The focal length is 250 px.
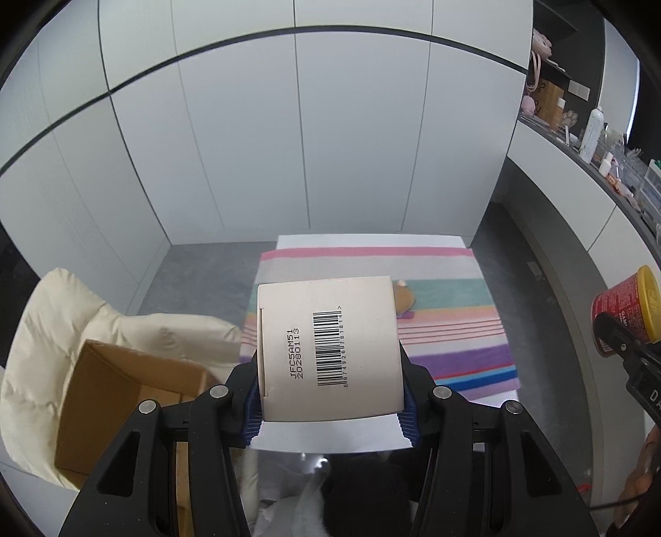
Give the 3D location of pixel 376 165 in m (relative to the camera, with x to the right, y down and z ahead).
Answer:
(0.200, -0.481, 0.982)

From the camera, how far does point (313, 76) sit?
0.692 meters

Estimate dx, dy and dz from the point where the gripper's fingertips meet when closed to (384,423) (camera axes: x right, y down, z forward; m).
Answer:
(0.102, 0.226, 0.269)

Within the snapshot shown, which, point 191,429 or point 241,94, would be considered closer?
point 191,429

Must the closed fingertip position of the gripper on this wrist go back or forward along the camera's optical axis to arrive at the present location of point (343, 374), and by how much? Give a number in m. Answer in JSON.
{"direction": "back", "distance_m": 0.046}

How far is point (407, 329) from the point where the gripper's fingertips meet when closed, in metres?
0.429

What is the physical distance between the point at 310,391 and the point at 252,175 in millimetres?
1128

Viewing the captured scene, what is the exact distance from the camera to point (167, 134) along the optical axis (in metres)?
0.829

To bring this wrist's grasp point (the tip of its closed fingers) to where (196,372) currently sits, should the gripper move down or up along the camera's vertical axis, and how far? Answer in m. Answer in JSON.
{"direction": "down", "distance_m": 0.096}

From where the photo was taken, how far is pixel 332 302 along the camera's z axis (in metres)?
0.092

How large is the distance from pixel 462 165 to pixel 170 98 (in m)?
1.298

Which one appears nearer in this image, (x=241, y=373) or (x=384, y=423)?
(x=241, y=373)

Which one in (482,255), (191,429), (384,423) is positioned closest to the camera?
(191,429)

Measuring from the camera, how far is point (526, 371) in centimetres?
83.5

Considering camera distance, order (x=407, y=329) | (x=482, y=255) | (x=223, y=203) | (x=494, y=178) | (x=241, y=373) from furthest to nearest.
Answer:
(x=482, y=255), (x=223, y=203), (x=494, y=178), (x=407, y=329), (x=241, y=373)

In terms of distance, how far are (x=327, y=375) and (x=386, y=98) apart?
0.991 meters

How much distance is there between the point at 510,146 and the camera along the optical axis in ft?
2.620

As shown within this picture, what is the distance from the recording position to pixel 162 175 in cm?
99.9

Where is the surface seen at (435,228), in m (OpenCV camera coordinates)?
(0.561, -0.269, 1.230)

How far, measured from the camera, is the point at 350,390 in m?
0.083

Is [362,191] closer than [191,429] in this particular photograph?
No

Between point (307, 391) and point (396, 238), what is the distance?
660 millimetres

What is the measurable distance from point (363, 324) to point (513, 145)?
1.210m

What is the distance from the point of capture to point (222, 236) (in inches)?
52.57

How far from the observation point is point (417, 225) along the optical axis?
4.016 feet

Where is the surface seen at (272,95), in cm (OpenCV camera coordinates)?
(-21.1, -69.1, 74.8)

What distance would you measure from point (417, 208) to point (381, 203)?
18.4 centimetres
